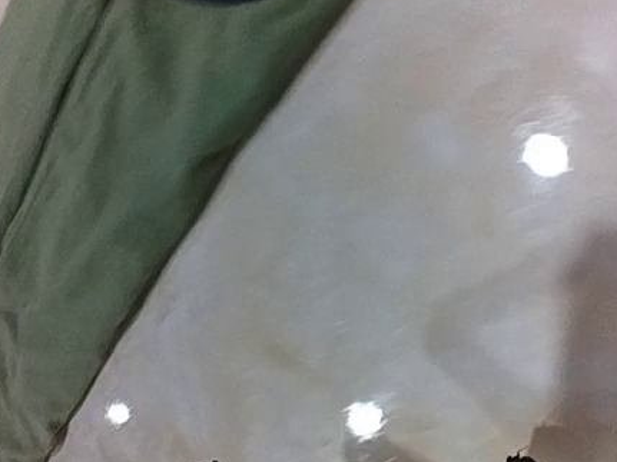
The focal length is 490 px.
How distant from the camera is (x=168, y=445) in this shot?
0.19 metres

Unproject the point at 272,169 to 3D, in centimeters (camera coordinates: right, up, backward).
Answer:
(-1.2, 2.0, -15.8)

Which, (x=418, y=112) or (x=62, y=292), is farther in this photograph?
(x=62, y=292)

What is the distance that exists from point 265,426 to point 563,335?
4.05 inches

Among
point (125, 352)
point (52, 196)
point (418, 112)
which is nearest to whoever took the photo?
point (418, 112)

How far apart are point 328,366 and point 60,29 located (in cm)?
23.0

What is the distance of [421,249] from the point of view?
0.13m

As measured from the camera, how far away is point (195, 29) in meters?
0.17

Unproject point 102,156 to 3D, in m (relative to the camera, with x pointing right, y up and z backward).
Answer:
(-0.089, 0.032, -0.196)

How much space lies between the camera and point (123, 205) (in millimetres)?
191

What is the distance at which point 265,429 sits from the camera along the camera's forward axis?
0.16 metres

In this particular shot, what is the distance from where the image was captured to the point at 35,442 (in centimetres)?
26.2

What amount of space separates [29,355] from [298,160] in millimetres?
215

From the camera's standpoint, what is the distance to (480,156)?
0.12 meters

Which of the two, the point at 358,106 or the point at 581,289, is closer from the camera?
the point at 581,289

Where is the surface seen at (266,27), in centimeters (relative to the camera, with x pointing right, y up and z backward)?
(-1.5, 6.7, -15.1)

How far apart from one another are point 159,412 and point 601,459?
0.17 m

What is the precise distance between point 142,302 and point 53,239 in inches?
2.80

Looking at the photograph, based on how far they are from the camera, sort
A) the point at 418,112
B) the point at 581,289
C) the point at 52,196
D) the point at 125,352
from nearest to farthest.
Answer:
the point at 581,289
the point at 418,112
the point at 125,352
the point at 52,196

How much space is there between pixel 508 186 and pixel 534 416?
6.2cm

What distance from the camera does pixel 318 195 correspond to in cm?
14.9

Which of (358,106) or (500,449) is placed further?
(358,106)

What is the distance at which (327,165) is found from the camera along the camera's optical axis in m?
0.15
